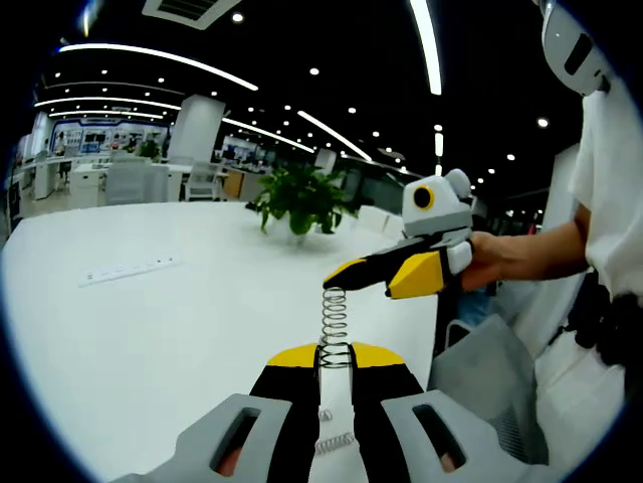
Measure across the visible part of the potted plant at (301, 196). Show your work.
Actual span: about 24.1 cm
Edge pixels: (294, 234), (308, 166)
Apparent span = sqrt((308 - 294)^2 + (234 - 166)^2) = 69 px
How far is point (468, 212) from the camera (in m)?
0.207
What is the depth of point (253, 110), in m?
5.022
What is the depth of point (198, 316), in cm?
30.5
